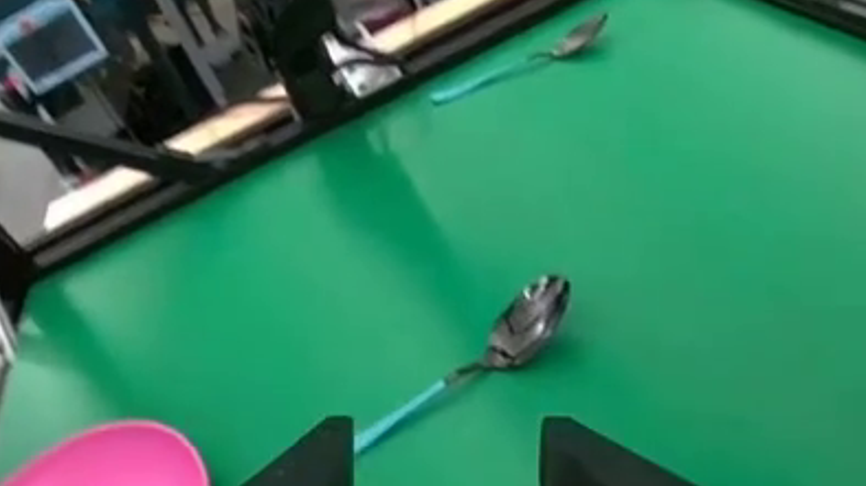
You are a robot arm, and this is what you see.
Which way in the image should the thin blue handle near column 374, row 432 be dragged so it ends up nearer the spoon near column 533, row 317, left or right?
right
If I tell someone standing where the camera is to look right of the spoon near column 533, row 317 to find the thin blue handle near column 374, row 432, is that correct advice?
no
